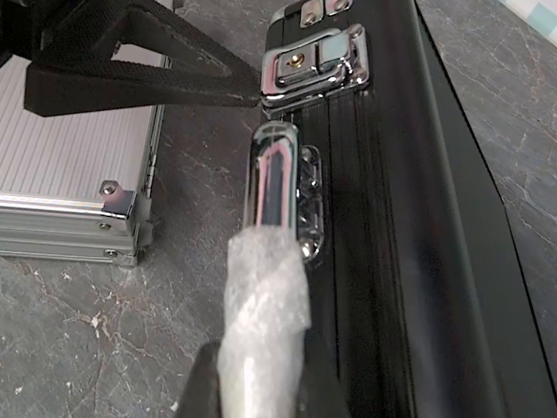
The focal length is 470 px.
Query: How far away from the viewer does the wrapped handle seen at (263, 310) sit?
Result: 3 in
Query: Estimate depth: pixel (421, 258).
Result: 5 in
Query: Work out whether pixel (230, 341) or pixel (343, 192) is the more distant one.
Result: pixel (343, 192)
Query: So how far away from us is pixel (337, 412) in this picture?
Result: 3 in
